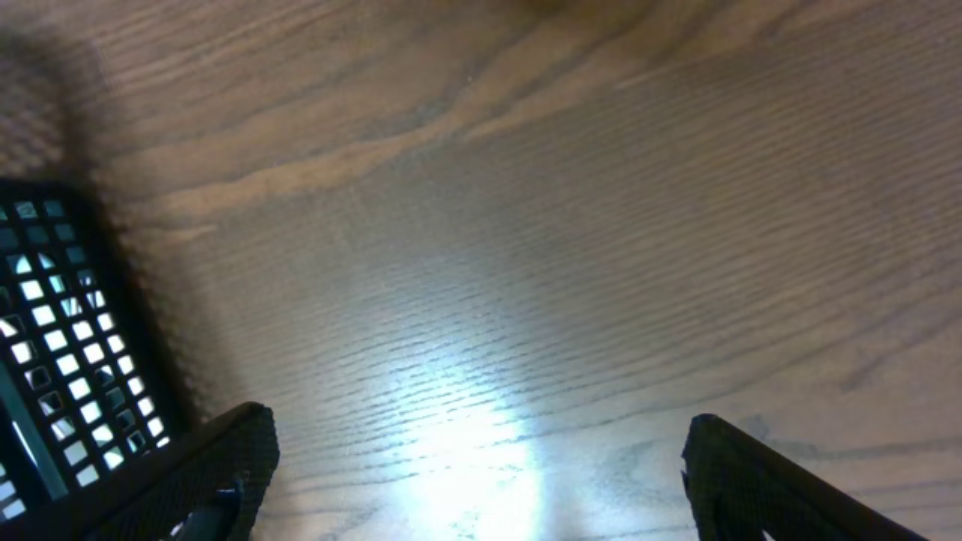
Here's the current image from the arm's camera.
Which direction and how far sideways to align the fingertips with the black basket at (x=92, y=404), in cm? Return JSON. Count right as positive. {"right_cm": -18.0}
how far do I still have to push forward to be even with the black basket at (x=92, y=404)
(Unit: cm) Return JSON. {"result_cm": 10.5}
